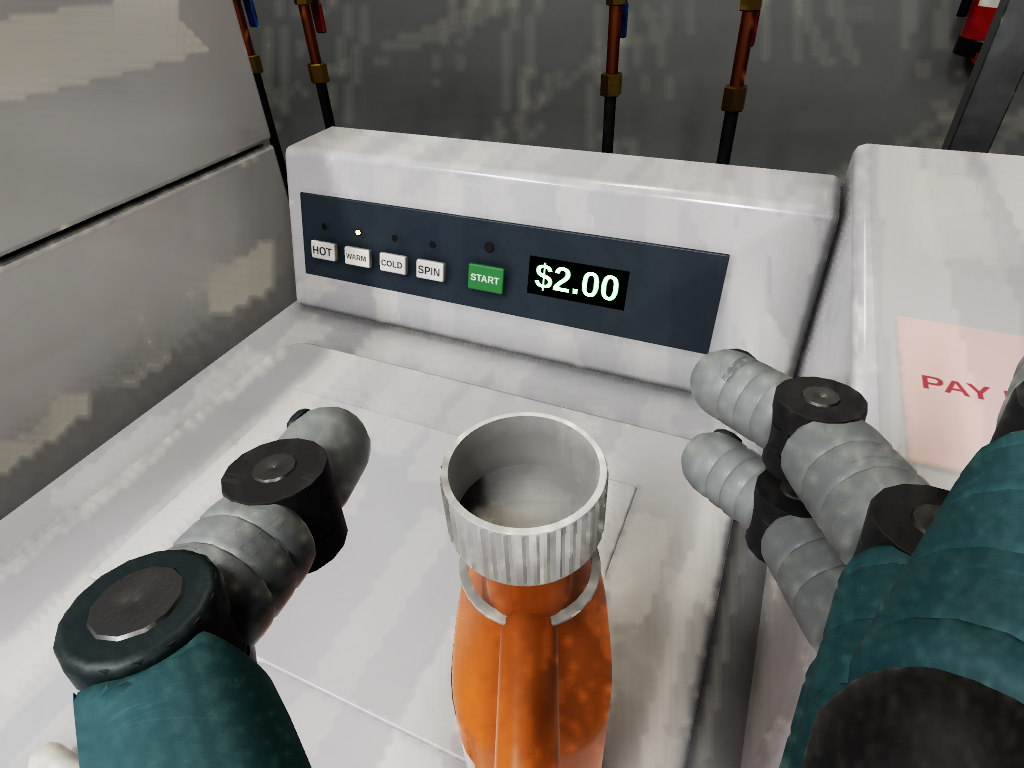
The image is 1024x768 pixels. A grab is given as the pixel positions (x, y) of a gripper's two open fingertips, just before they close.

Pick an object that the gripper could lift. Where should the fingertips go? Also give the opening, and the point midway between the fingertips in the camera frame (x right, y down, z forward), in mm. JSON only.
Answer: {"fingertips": [[415, 537], [635, 530]], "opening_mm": 70, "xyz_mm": [4, 47, 190]}

